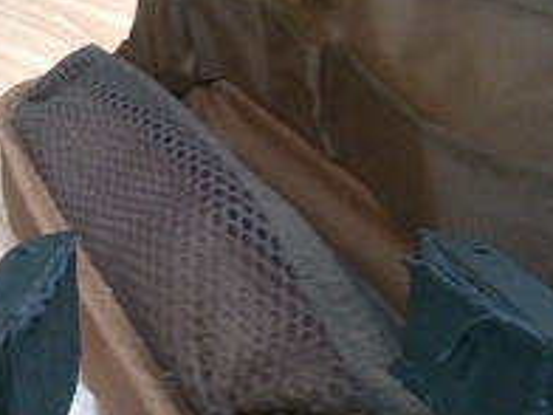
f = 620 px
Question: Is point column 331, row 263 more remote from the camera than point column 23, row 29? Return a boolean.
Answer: False

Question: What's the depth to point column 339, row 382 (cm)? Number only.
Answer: 12.4

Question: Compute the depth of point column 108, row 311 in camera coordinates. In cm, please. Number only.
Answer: 15.3

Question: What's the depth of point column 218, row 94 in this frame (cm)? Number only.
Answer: 27.7

